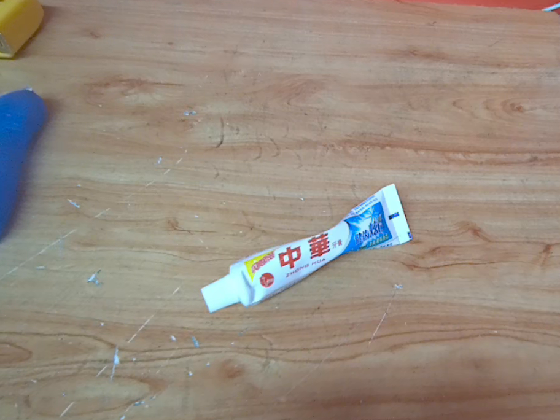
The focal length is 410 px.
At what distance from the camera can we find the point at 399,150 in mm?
261

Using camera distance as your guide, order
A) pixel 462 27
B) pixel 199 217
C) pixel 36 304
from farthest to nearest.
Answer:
pixel 462 27, pixel 199 217, pixel 36 304

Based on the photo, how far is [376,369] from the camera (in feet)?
0.56

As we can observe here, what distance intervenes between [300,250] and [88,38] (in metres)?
0.26

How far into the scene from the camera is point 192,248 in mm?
222

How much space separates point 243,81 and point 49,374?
8.11 inches

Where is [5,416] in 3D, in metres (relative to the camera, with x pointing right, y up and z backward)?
(-0.099, -0.073, -0.177)

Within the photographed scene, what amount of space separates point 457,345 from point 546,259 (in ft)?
0.25

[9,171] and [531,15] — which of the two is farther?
[531,15]

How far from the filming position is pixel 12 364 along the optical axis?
19.1 cm

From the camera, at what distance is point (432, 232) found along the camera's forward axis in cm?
21.6

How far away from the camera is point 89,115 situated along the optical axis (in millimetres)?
296

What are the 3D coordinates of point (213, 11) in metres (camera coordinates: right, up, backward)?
(-0.050, 0.156, -0.390)

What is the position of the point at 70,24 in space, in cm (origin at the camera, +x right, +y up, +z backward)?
(-15.2, 13.0, -37.5)

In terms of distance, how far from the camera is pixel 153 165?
264 mm

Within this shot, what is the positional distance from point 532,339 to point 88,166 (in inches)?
9.93

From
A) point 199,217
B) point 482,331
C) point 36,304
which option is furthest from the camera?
point 199,217

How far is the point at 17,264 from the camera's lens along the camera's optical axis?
8.84 inches

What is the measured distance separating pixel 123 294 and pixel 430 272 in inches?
5.73

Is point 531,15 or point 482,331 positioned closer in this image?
point 482,331

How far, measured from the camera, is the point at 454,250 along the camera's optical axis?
207mm

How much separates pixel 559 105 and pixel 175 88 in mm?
281

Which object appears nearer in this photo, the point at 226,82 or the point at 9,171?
the point at 9,171
